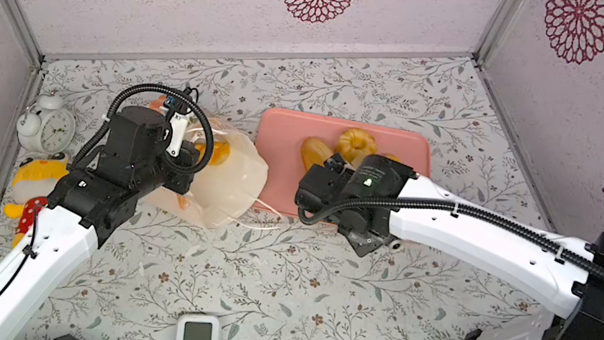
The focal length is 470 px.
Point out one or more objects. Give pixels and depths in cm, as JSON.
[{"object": "white alarm clock", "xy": [49, 128], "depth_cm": 99.9}]
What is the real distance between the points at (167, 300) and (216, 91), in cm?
50.2
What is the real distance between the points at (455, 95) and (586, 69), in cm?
28.3
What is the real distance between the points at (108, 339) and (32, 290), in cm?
42.3
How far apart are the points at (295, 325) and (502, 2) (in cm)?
88.9
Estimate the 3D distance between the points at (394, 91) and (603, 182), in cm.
44.8
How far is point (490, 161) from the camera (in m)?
1.038
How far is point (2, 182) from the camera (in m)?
1.036
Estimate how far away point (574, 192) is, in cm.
95.9
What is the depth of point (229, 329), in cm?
82.3
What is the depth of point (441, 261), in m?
0.900
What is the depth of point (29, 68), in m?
1.272
